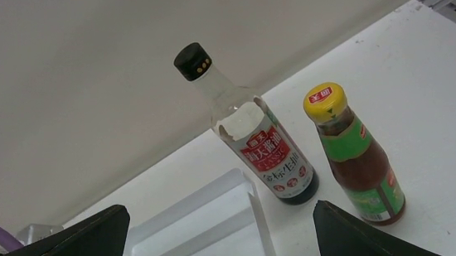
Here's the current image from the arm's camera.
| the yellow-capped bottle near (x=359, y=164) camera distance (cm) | 28.7 |
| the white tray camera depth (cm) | 47.3 |
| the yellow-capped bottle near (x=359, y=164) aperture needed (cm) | 4.6 |
